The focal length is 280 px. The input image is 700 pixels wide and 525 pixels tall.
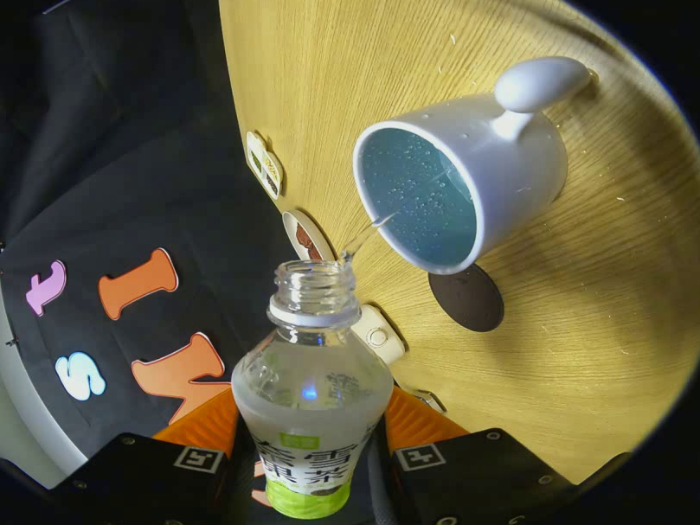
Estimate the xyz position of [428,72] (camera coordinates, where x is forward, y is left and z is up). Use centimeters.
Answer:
(15.6, -6.4, 15.7)

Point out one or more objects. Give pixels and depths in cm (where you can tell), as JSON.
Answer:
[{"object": "light wood-grain table", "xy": [571, 355]}, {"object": "white cup", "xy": [464, 182]}, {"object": "uncapped bottle", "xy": [311, 397], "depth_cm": 8.4}]

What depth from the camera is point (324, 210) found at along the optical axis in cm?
47.0

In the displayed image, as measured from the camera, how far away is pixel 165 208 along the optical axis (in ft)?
2.452

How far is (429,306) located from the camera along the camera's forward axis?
1.134 feet

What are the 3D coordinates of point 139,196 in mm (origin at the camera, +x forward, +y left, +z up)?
(747, 705, 263)

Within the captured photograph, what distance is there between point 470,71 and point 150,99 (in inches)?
42.07

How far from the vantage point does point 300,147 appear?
39.4cm

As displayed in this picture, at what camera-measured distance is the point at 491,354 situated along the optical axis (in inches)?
10.78

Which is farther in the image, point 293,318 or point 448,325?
point 448,325

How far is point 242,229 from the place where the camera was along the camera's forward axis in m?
0.760

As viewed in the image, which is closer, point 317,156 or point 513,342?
point 513,342

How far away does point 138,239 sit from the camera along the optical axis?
27.83 inches

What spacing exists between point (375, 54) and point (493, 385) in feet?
1.375

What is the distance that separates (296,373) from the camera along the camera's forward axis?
88mm

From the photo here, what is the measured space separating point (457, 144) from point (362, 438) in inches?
4.91

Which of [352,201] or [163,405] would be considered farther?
[163,405]

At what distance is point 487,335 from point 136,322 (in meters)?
0.851
